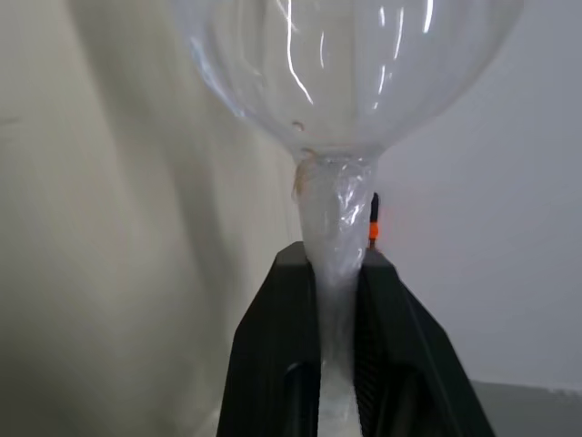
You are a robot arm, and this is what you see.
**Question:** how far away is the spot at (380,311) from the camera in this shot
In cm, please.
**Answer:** 6.3cm

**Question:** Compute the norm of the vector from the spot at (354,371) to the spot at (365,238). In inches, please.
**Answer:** 1.1in

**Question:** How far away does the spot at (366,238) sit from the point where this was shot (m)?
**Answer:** 0.075m

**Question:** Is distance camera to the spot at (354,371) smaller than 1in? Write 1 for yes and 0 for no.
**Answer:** 0

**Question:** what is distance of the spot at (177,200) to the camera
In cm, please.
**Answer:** 9.6cm

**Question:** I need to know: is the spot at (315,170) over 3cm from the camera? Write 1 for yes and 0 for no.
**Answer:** 1

